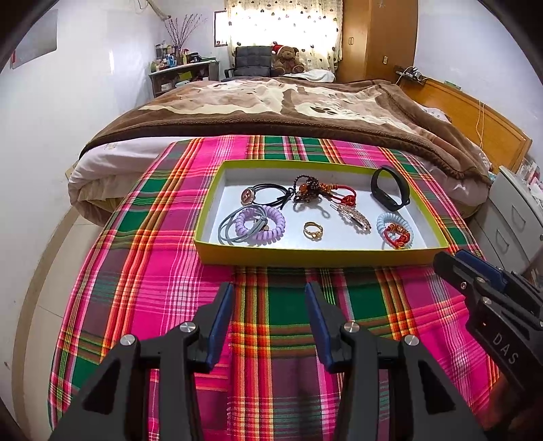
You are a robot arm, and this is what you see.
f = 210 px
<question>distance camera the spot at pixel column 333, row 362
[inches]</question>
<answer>Around 2.5 in.</answer>
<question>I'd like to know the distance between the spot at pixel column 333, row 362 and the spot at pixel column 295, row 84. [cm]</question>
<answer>Around 179.8 cm.</answer>
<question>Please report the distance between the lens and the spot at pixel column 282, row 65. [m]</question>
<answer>Around 1.792 m.</answer>
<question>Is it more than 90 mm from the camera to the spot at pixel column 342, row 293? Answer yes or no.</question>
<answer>Yes.</answer>
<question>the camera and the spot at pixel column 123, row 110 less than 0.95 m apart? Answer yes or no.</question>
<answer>No.</answer>
